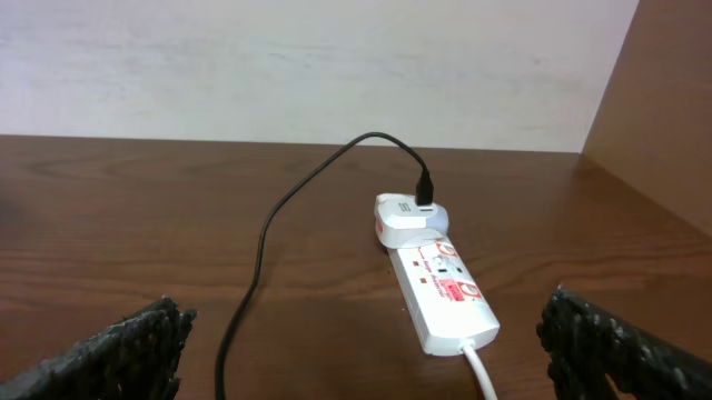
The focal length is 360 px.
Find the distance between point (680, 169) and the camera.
roughly 50.2cm

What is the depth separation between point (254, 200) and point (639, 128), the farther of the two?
roughly 11.8cm

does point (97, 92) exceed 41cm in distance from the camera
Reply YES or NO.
YES

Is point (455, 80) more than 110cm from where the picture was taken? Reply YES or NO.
NO

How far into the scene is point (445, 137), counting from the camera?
roughly 63.6cm

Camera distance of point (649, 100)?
roughly 54.7cm

